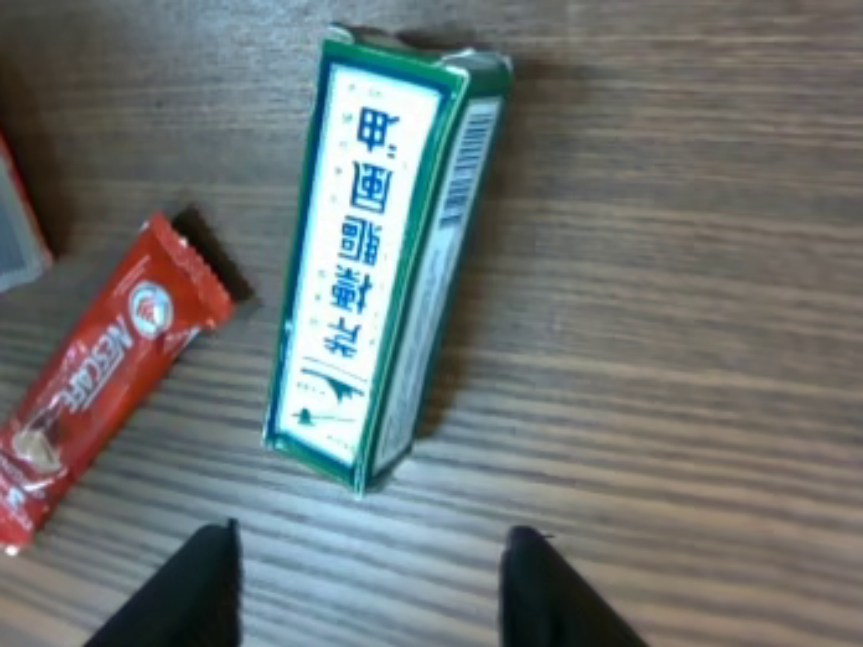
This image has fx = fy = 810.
grip width for the green packet at 407,112 (inches): 1.3
nearer to lens (the red packet at 164,303 / the green packet at 407,112): green packet
